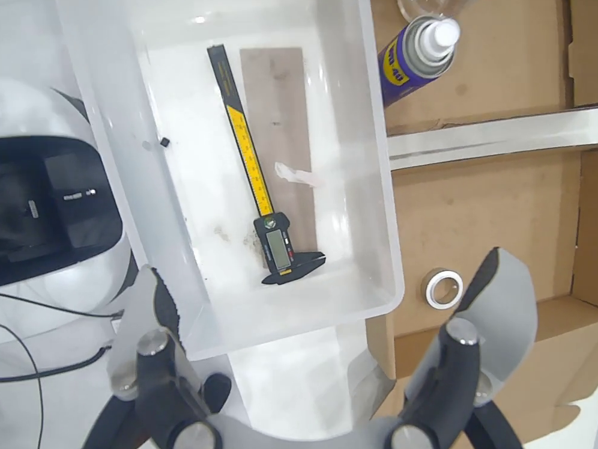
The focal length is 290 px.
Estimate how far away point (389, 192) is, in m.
0.220
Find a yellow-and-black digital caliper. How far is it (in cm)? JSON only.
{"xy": [249, 145], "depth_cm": 27.6}
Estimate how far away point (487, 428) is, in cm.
7.5
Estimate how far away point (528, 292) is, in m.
0.087
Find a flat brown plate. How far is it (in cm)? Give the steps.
Position in the image: (286, 124)
Opposite edges: (257, 151), (309, 147)
Apparent size = √((309 − 257)² + (151 − 147)²) = 52 px
True size ≈ 5.3 cm
Depth = focal length × true size / apparent size = 290 × 5.3 / 52 = 29.6 cm
